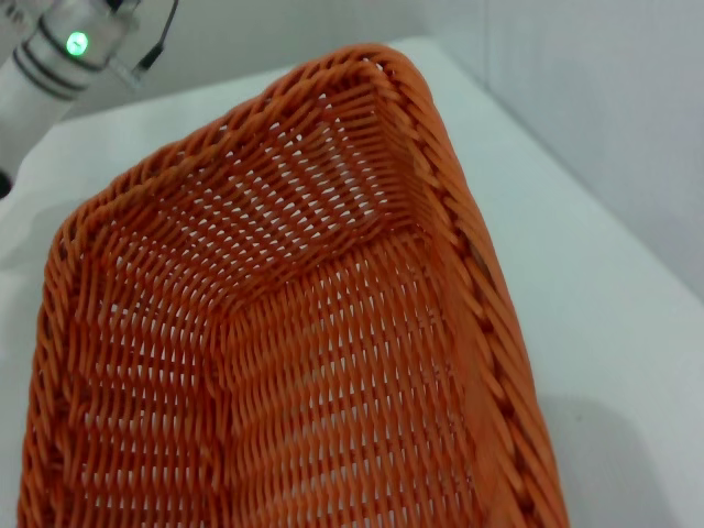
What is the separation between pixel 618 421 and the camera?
421mm

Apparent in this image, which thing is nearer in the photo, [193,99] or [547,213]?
[547,213]

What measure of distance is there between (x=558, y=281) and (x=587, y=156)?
123 mm

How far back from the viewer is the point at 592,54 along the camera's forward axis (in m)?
0.51

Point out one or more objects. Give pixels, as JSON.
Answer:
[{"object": "green light", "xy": [77, 44]}]

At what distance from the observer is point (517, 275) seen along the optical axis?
20.76 inches

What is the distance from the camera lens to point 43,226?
664 mm

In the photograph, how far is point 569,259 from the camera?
53.2 centimetres

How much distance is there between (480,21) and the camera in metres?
0.70

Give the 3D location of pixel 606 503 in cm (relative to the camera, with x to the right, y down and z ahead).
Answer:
(14.2, 13.7, 38.7)

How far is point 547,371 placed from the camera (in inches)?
18.08

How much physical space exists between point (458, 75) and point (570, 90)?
0.788ft

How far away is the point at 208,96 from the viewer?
2.745 feet

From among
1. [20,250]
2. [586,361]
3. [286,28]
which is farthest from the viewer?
[286,28]

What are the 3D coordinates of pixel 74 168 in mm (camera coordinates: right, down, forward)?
(-318, -108, 748)

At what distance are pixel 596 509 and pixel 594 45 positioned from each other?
1.085 ft

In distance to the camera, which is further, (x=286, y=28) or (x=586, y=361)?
(x=286, y=28)

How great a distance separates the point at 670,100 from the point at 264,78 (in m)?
0.54
